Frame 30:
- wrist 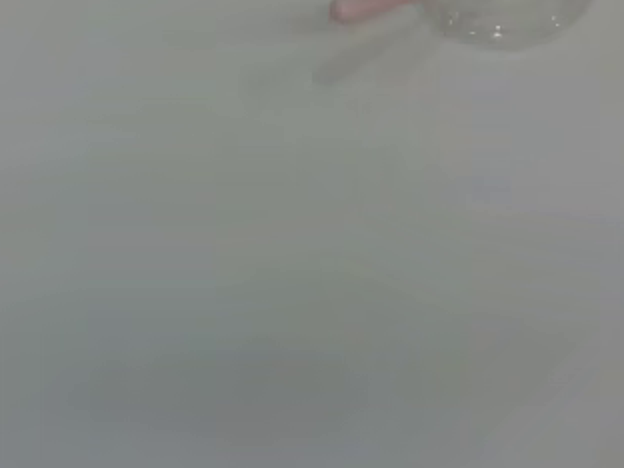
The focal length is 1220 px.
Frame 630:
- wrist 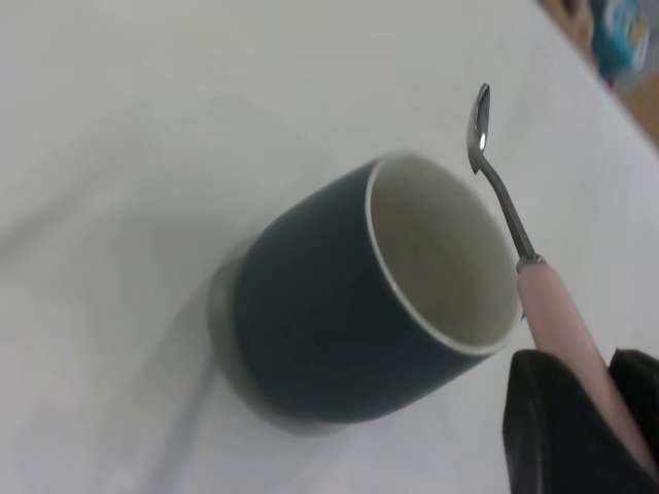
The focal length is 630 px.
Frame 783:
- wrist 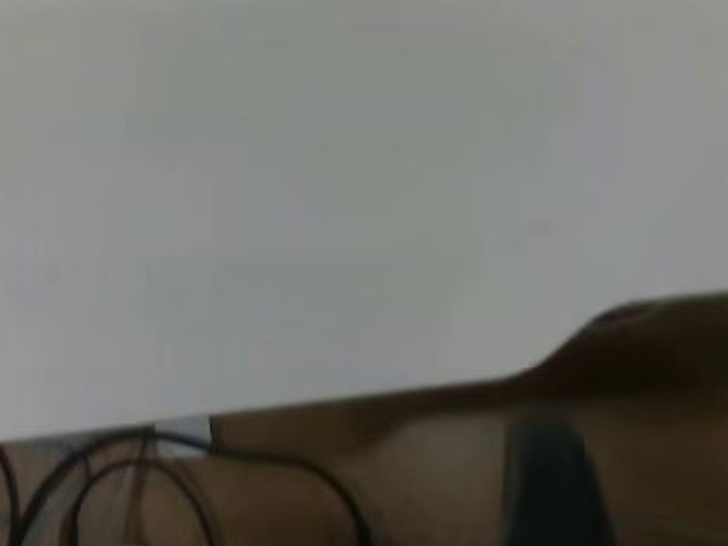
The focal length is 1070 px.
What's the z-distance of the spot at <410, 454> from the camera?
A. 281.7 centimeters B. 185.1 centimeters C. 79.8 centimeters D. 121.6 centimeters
D
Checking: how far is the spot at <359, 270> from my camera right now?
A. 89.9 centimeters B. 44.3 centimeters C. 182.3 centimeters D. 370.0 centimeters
B
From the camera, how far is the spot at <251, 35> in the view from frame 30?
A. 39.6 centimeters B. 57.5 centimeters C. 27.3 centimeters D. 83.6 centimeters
B
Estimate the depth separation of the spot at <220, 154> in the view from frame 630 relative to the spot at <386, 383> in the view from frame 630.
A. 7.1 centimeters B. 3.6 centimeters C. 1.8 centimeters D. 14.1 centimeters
A
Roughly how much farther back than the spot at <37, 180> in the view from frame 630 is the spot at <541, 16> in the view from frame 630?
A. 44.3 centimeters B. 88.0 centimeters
A
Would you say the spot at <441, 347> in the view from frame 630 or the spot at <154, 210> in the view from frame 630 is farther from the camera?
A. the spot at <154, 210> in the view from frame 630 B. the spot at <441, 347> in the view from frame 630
A
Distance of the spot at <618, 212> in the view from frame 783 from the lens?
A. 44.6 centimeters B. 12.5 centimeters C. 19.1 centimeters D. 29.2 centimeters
A
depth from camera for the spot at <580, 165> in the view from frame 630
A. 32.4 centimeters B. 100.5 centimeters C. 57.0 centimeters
C
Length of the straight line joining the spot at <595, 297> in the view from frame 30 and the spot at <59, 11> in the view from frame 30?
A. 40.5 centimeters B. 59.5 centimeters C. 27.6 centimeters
C
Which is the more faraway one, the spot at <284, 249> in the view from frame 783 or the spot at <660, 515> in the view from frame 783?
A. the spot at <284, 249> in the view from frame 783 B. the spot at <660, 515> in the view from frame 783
B
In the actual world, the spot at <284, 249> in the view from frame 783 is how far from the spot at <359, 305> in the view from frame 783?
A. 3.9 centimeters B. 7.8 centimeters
A
